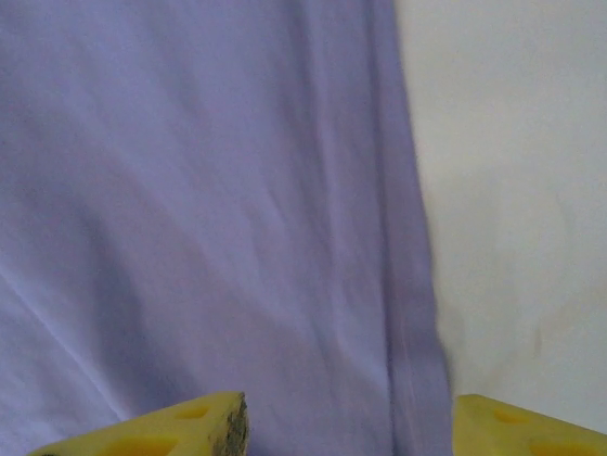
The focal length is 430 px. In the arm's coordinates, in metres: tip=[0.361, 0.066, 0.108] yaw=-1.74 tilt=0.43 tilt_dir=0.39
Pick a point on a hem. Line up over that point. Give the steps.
Hem: at (413, 326)
Where the gripper would land: (401, 316)
Gap right in the picture ≈ 0.006 m
Gap up in the picture ≈ -0.004 m
Picture right, in the arm's axes = (cos(yaw), sin(yaw)) = (cos(-1.74), sin(-1.74)) = (-0.168, -0.986)
Picture up, in the arm's axes = (-sin(yaw), cos(yaw)) = (0.986, -0.168)
Move = gap right × picture right + gap up × picture up = 0.006 × (-0.168, -0.986) + (-0.004) × (0.986, -0.168) = (-0.005, -0.005) m
New position = tip + move = (0.361, 0.066) + (-0.005, -0.005) = (0.356, 0.061) m
Distance to move = √((-0.005)² + (-0.005)²) = 0.007 m
Lined up already (within 0.02 m)? 0.007 < 0.02, so yes
